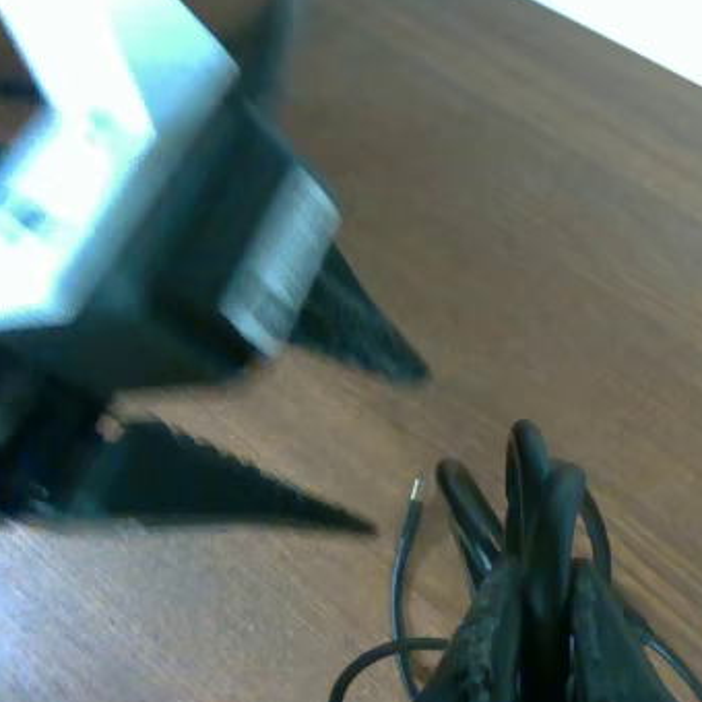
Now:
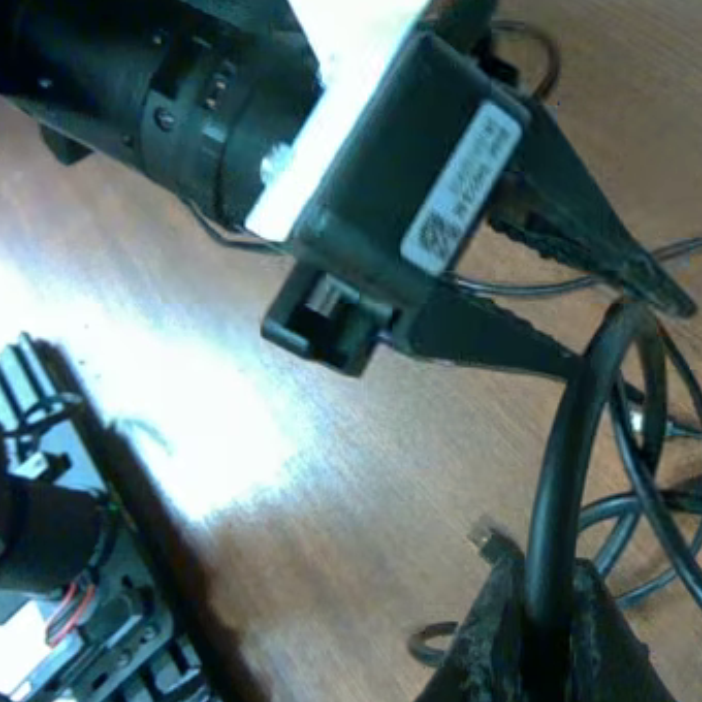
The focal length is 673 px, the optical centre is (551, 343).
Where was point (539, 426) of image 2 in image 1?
[345, 597]
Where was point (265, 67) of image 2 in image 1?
moved
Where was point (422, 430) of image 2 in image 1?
[188, 617]
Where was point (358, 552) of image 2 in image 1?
out of view
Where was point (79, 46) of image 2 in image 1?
moved
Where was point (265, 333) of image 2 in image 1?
moved
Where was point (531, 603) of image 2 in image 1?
on the gripper
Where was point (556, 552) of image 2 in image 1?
on the gripper
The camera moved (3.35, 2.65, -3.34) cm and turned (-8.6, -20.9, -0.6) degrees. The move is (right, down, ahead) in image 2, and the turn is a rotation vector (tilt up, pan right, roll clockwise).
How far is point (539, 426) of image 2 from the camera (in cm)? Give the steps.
Match in image 1: (345, 597)
Lens distortion: small
With the camera's turn undone = (345, 597) rotated by (8.6, 20.9, 0.6) degrees = (598, 478)
Shift in x = 598 - 539 = 59 px
Pixels from centre = 598 - 551 = 47 px
Depth = (focal length * move right - pixels from centre * move ahead) / shift = (673 * 3.35 - 47 * (-3.34)) / 59 = (2254.55 - (-156.98)) / 59 = 2411.53 / 59 = 40.9 cm
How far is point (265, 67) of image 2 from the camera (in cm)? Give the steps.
Match in image 1: it moved, so can't triangulate
Depth ≈ 17.3 cm
